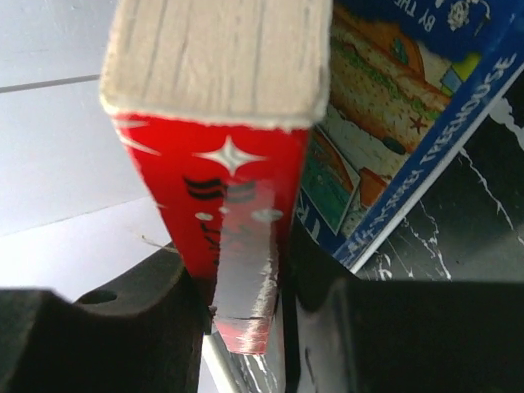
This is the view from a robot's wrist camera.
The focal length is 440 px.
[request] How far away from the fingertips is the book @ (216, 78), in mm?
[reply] 103 mm.
